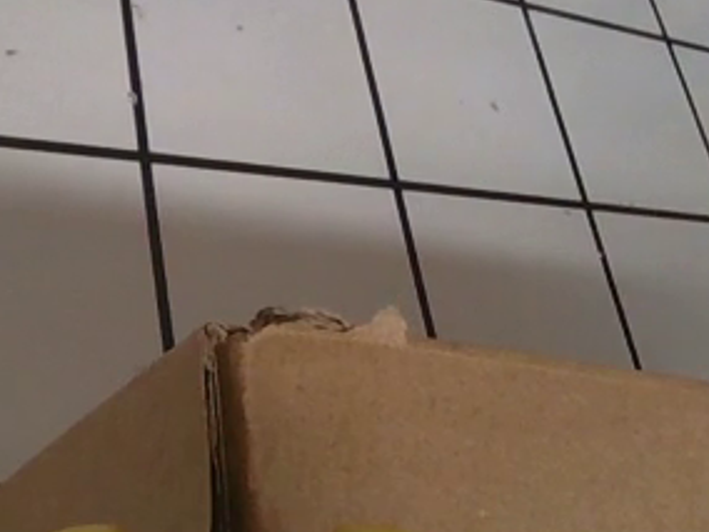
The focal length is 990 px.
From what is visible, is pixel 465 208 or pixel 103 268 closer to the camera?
pixel 103 268

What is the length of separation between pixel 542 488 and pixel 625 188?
13.41 inches

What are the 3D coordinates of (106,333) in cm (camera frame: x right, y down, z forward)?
(-7.0, 1.9, 27.3)

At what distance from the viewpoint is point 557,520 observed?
119 millimetres

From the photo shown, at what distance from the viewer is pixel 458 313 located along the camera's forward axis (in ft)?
1.165

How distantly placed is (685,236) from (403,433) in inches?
14.51

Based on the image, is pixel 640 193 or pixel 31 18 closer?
pixel 31 18

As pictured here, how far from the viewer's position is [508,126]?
413 millimetres

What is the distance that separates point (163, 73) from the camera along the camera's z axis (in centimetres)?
32.0

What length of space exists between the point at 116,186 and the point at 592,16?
11.09 inches

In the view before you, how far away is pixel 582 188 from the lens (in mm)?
425

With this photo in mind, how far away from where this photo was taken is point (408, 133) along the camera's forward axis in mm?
377

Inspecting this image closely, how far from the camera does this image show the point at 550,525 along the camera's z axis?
4.66 inches

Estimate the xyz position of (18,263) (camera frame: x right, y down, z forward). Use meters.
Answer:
(-0.093, -0.001, 0.265)

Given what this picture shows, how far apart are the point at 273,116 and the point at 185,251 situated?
0.068 m

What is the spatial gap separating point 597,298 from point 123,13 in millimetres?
212

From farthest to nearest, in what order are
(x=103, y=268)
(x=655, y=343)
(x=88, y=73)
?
(x=655, y=343), (x=88, y=73), (x=103, y=268)

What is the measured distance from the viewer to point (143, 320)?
0.281 meters

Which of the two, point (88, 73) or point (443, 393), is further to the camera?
point (88, 73)

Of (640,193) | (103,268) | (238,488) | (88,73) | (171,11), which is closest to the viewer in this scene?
(238,488)

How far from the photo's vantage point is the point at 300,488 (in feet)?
0.333

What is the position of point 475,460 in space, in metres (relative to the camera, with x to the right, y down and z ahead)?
(0.013, 0.022, 0.117)
